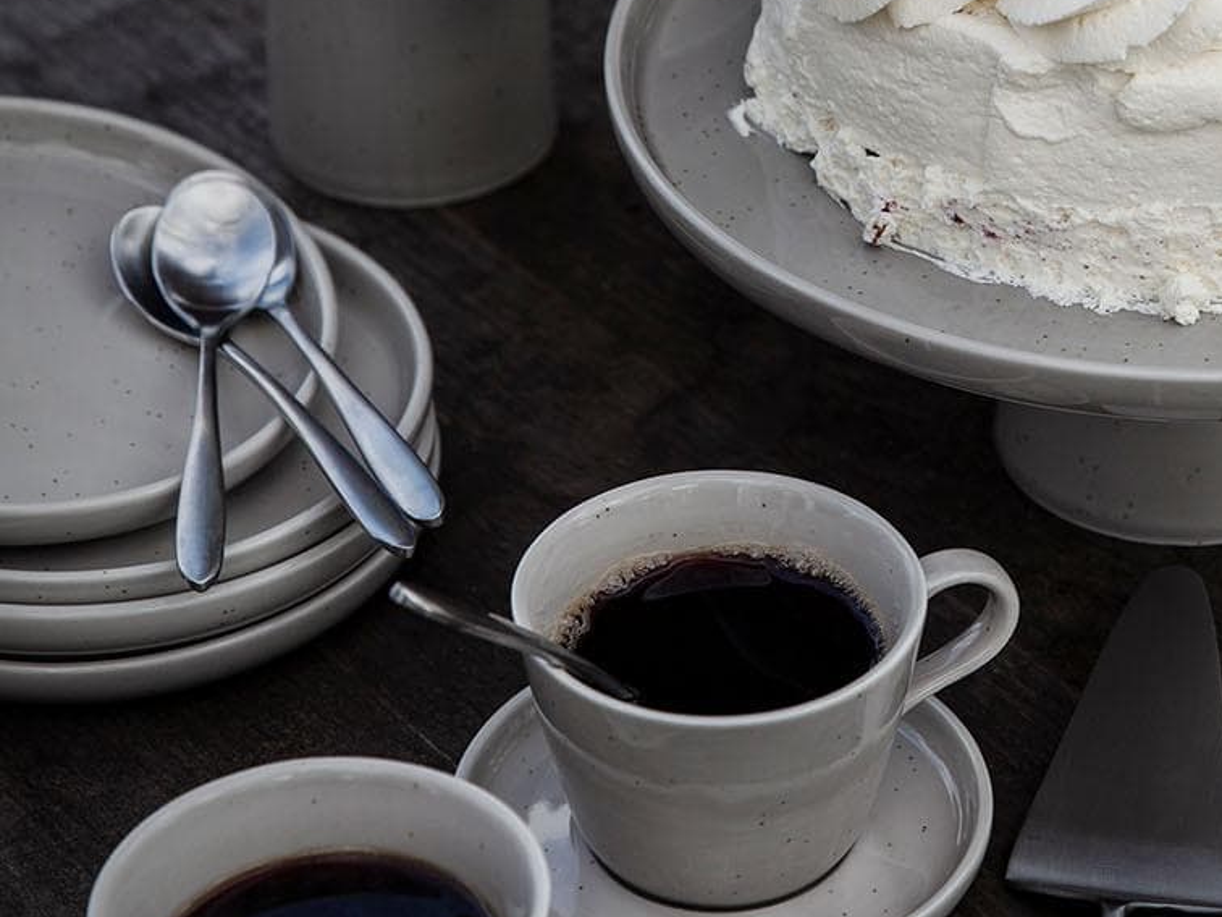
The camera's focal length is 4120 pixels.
The distance separating the cake server at (1130, 857) and the metal spoon at (207, 301) is roughly 28.4 cm.
From the viewpoint of this photo, the metal spoon at (207, 301) is 106.7 cm away.
